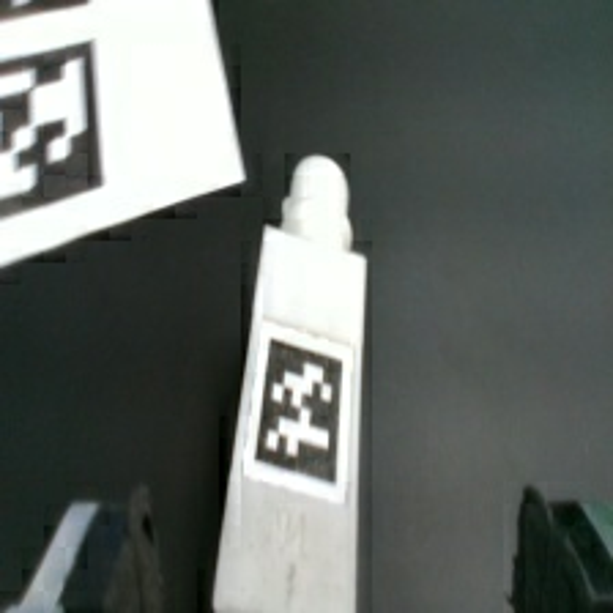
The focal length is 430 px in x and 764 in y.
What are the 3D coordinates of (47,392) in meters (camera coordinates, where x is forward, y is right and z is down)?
(0.134, -0.081, 0.016)

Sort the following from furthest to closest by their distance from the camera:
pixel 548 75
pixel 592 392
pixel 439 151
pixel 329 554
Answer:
pixel 548 75 → pixel 439 151 → pixel 592 392 → pixel 329 554

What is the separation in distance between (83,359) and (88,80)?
0.241 feet

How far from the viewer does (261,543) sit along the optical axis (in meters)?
0.096

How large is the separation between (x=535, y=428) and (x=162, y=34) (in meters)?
0.174

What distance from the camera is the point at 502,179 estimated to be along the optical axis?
0.188 metres

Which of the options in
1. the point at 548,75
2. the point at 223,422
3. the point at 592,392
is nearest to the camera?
the point at 223,422

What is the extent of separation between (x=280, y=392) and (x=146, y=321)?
60mm

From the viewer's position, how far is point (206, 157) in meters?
0.171

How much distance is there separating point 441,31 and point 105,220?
16.3 centimetres

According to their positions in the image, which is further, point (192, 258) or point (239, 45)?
point (239, 45)

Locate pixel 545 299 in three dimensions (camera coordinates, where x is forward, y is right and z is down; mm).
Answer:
(170, 92, 0)

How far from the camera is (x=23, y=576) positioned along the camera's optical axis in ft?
0.383

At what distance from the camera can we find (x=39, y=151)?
6.37 inches

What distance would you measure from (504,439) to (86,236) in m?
0.151

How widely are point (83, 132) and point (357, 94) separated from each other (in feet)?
0.370

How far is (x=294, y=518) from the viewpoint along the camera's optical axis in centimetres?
9.9

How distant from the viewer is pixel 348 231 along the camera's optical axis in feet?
0.462

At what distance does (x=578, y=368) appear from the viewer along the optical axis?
0.161 meters

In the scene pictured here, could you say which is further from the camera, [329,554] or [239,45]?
[239,45]

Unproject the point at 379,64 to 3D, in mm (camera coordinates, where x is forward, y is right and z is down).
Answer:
(202, 32, -62)

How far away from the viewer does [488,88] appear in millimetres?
206

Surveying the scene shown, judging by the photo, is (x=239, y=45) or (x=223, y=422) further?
(x=239, y=45)
